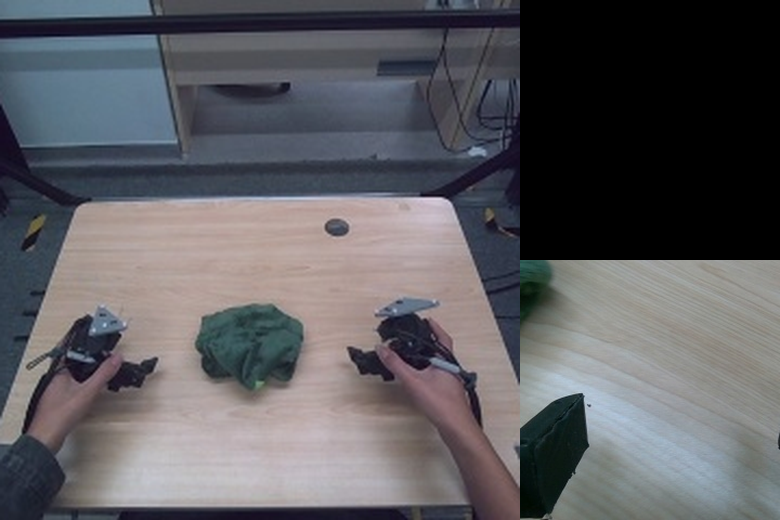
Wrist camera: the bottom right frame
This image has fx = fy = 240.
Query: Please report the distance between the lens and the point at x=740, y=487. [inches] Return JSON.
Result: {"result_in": 4.2}
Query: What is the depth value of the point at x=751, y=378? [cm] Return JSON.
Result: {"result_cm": 13.0}
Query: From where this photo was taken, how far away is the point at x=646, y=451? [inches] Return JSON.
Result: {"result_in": 4.6}
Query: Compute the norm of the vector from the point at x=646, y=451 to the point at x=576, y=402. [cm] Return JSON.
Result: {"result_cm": 4.8}
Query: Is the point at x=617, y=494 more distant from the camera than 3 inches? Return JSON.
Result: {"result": true}
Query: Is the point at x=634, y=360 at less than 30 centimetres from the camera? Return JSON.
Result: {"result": true}
